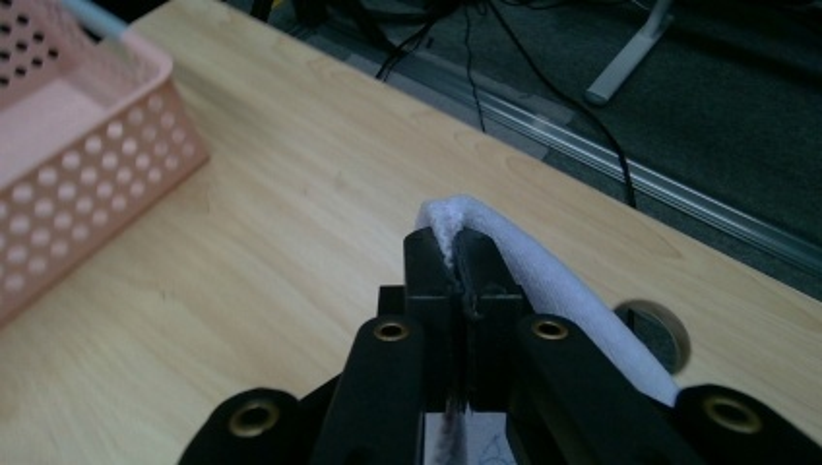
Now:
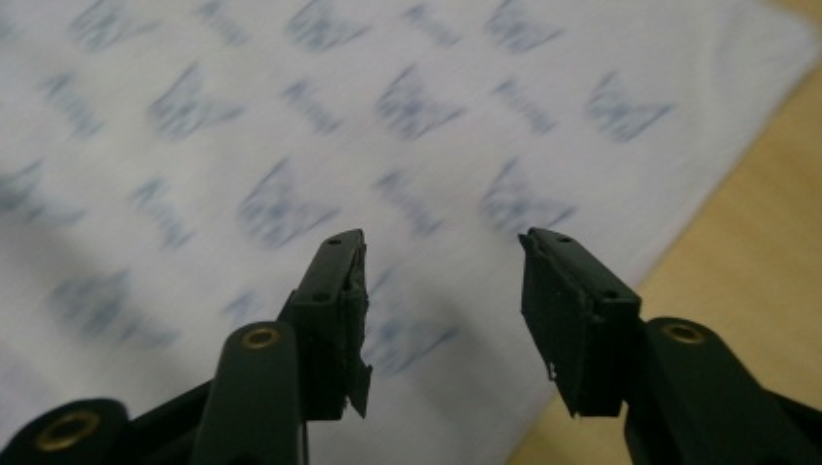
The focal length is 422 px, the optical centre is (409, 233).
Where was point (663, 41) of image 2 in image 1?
out of view
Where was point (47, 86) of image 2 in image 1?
out of view
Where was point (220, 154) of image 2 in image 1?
out of view
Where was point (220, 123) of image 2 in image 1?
out of view
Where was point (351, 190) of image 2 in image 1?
out of view
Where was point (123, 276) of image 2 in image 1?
out of view
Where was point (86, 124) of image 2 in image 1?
out of view
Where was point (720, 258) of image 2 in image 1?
out of view
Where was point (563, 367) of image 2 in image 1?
on the gripper
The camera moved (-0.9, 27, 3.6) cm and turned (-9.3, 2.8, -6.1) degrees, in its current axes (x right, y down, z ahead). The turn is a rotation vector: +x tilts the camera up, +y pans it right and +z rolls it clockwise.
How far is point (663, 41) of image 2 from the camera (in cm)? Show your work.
Match in image 1: out of view, so can't triangulate
Estimated depth ~ 17.8 cm
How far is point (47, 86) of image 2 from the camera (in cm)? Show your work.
Match in image 1: out of view, so can't triangulate
Estimated depth ~ 15.0 cm
